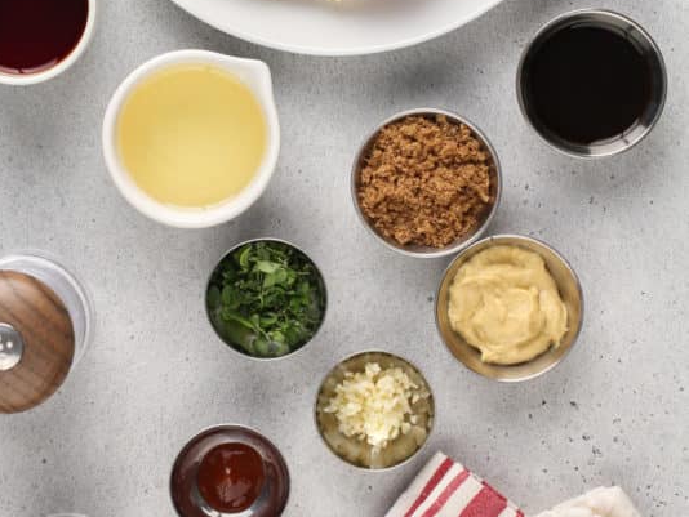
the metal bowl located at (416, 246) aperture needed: 0.073 meters.
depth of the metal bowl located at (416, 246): 0.903 meters.
